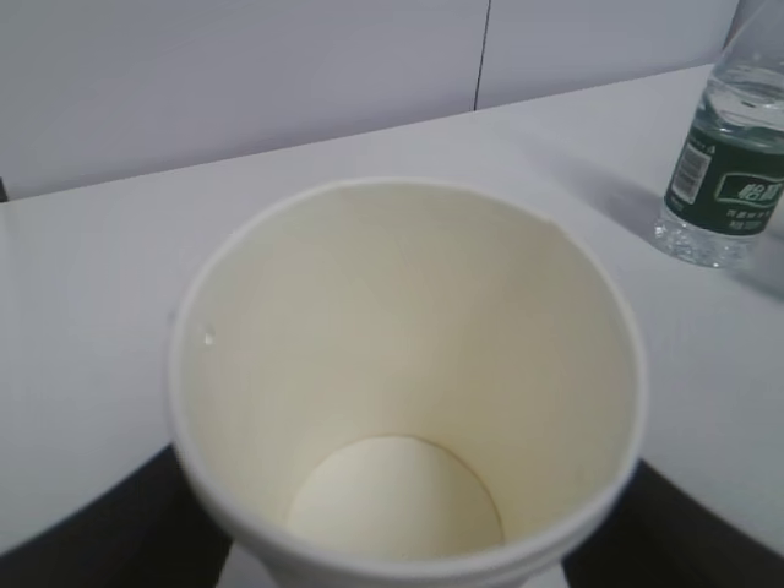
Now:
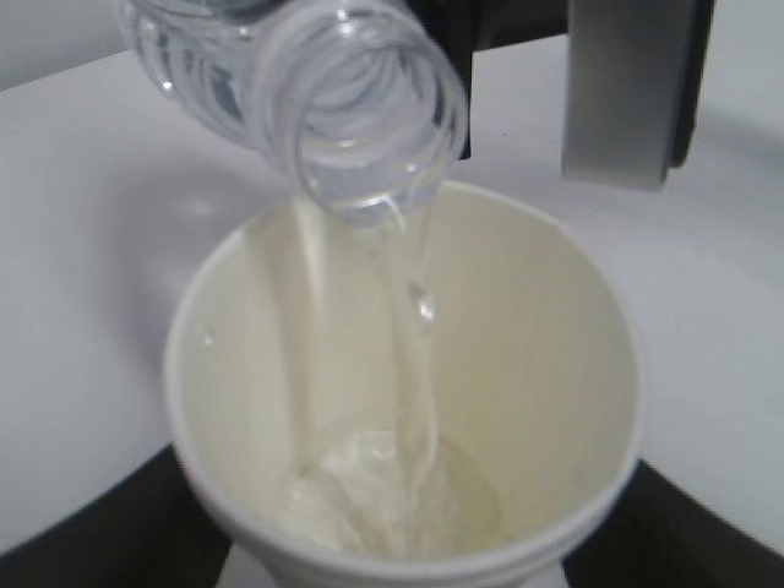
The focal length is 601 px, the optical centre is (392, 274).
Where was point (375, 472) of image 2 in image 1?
hidden
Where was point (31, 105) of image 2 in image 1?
[300, 158]
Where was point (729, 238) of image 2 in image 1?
out of view
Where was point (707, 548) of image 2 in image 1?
on the gripper
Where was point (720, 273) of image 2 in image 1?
out of view
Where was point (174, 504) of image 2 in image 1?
on the gripper
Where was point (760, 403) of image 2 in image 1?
out of view
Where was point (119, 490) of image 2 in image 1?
on the gripper
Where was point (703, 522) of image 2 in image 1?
on the gripper
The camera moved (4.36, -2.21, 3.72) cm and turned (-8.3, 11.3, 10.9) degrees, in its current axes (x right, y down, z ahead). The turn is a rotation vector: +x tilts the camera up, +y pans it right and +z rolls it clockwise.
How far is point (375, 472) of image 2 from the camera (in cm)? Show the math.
Same point in image 1: hidden, so can't triangulate
Depth by eye ≈ 15.1 cm
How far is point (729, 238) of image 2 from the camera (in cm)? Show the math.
Same point in image 1: out of view, so can't triangulate
Depth by eye ≈ 28.2 cm
